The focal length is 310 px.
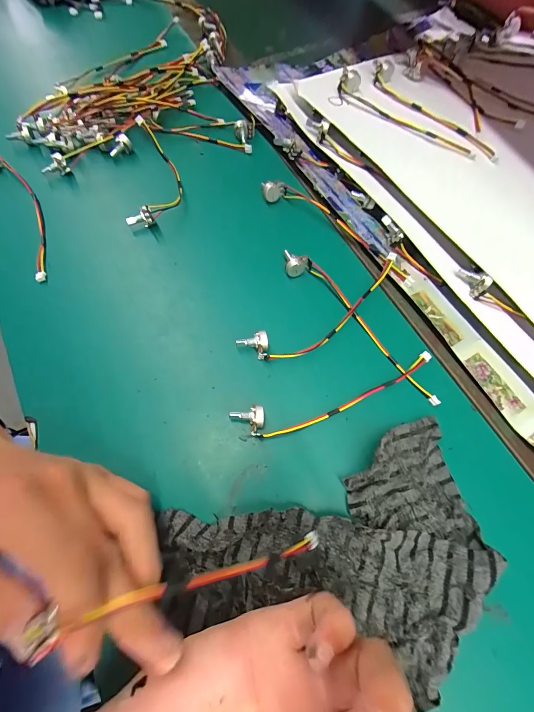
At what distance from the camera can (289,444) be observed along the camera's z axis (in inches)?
9.07

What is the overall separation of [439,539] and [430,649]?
0.056 meters

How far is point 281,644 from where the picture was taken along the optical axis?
0.140 m

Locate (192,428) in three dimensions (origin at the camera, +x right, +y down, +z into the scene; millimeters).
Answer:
(-55, 53, 231)

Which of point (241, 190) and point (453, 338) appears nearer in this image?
point (453, 338)

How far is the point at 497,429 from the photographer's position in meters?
0.238

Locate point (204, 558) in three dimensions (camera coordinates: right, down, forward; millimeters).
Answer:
(-40, 127, 198)

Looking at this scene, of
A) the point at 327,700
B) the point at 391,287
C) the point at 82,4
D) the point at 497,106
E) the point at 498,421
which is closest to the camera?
the point at 327,700

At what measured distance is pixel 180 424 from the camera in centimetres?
23.2

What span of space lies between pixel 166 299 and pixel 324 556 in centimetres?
22.5

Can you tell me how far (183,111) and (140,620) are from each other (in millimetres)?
431

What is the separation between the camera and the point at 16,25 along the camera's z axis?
1.572 ft

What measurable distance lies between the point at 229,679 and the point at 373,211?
344mm

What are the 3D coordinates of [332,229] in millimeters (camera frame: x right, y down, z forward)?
(64, -122, 305)

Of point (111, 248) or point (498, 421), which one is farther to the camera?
point (111, 248)

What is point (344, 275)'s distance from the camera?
0.328 m

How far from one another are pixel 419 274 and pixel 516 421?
0.458 ft

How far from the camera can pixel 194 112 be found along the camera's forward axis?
347mm

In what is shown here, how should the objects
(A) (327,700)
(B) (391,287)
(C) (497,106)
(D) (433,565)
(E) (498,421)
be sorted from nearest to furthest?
(A) (327,700)
(D) (433,565)
(E) (498,421)
(B) (391,287)
(C) (497,106)

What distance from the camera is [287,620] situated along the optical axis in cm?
14.5

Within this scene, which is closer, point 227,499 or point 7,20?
point 227,499

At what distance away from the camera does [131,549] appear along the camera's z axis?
0.521ft

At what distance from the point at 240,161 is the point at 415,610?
1.338 ft
